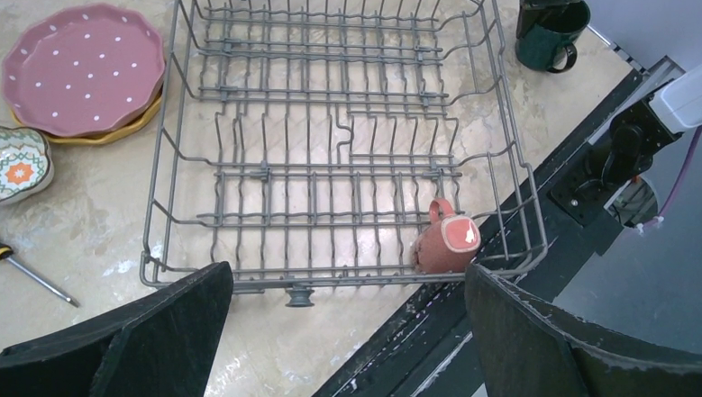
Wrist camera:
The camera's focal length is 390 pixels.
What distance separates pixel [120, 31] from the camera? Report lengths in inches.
Approximately 21.1 inches
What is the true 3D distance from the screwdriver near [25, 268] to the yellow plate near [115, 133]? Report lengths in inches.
Approximately 7.2 inches
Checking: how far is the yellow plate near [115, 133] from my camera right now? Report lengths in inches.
Approximately 19.5 inches
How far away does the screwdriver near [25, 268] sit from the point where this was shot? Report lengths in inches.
Approximately 17.5 inches
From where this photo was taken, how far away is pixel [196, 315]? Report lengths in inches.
Approximately 4.6 inches
